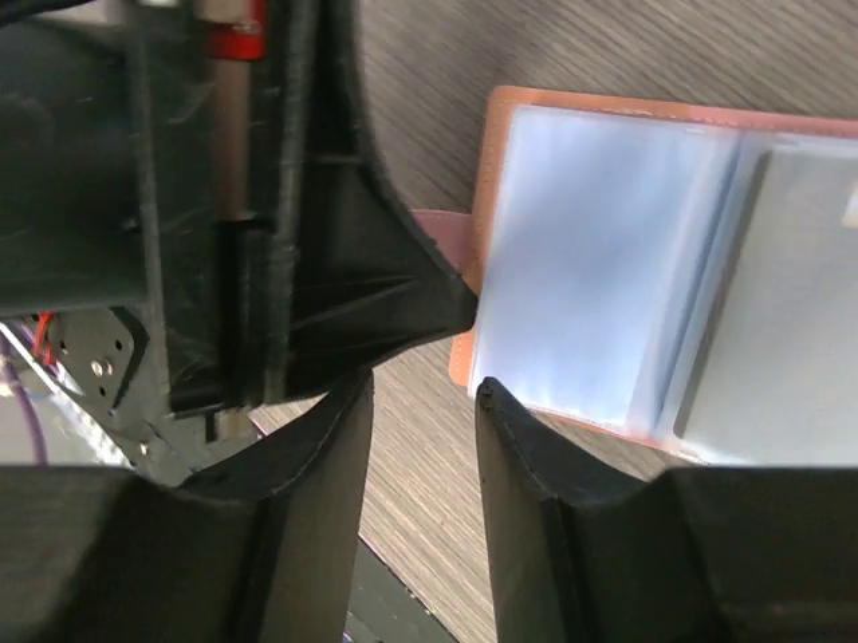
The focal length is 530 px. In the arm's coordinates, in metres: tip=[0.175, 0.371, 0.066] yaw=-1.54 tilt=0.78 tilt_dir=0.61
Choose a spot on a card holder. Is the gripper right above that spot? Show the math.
Card holder: pixel (609, 201)
Spot straight below the gripper: (475, 349)
Error right in the image: about 0.041 m
Error up in the image: about 0.052 m
Image right, in the arm's axes = (cos(yaw), sin(yaw)) = (cos(-1.54), sin(-1.54)) = (0.031, -1.000)
Image up, in the arm's axes = (-sin(yaw), cos(yaw)) = (1.000, 0.031)
Move = error right * image right + error up * image up = 0.041 * (0.031, -1.000) + 0.052 * (1.000, 0.031) = (0.053, -0.039) m
New position = tip + move = (0.175, 0.371) + (0.053, -0.039) = (0.228, 0.332) m
Distance to move = sqrt(0.053^2 + (-0.039)^2) = 0.066 m
Lined up (within 0.02 m)? 0.066 >= 0.02, so no
